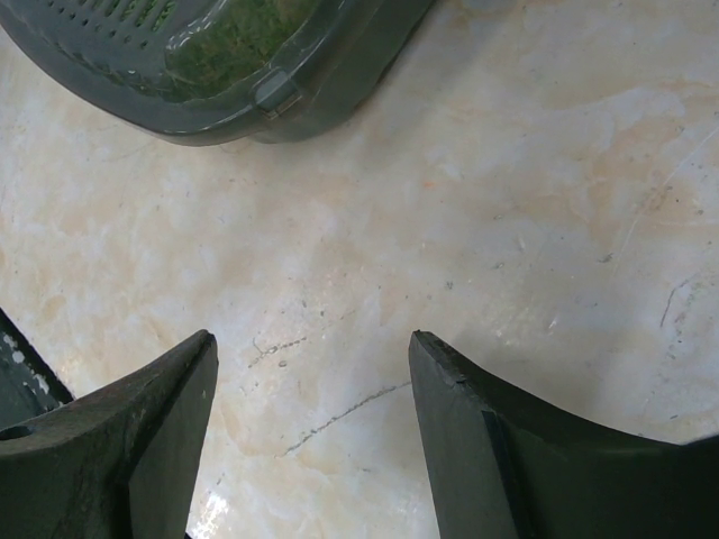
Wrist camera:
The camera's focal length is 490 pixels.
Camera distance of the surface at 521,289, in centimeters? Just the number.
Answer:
16.7
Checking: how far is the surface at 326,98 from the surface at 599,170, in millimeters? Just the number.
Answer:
93
